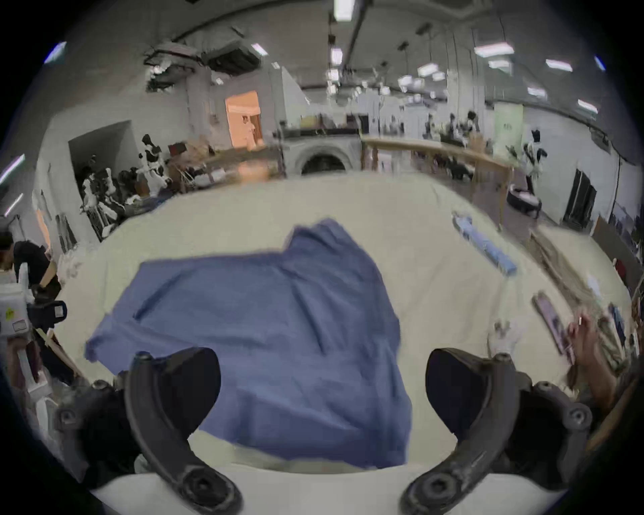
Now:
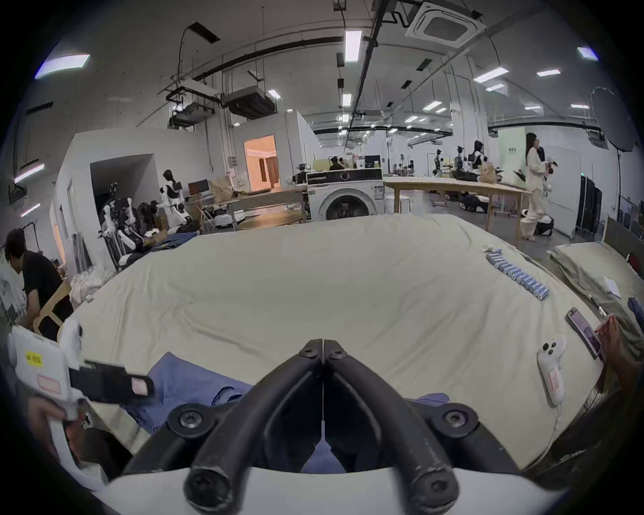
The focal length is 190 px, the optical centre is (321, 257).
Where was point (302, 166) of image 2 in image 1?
[283, 124]
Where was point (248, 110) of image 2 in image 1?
[230, 66]
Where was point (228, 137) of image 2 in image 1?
[209, 95]
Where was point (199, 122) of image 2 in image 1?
[178, 82]
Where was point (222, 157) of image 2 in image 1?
[203, 116]
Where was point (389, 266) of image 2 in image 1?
[345, 221]
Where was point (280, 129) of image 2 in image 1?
[265, 85]
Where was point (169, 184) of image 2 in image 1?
[148, 149]
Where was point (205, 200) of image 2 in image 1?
[184, 161]
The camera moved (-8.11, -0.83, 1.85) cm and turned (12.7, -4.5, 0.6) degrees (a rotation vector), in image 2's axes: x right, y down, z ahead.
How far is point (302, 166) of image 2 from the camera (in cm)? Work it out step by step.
In image 1: (283, 124)
Lens distortion: too large to triangulate
Estimated depth: about 266.1 cm
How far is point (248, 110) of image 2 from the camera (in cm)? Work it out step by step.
In image 1: (230, 66)
Lens distortion: too large to triangulate
Estimated depth: about 423.6 cm
